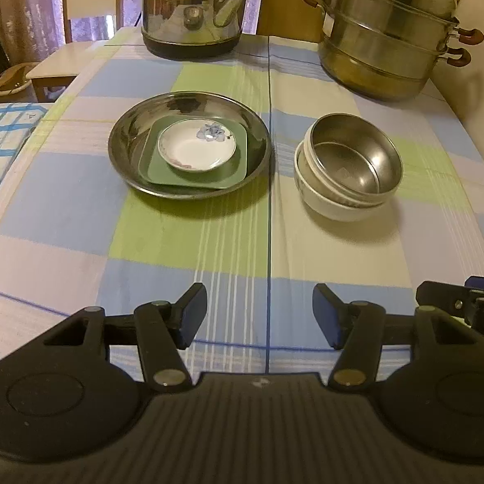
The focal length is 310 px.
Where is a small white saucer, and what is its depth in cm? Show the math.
Position in the image: (196, 146)
Opposite edges: (157, 145), (236, 145)
Apparent size = 236 − 157 = 79 px
Actual size ≈ 10.5 cm
Depth = focal length × actual size / apparent size = 310 × 10.5 / 79 = 41.2 cm
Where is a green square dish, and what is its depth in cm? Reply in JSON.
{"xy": [152, 166], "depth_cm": 38.3}
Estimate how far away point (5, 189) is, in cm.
32.4
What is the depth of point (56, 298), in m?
0.263
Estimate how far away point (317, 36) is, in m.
0.693
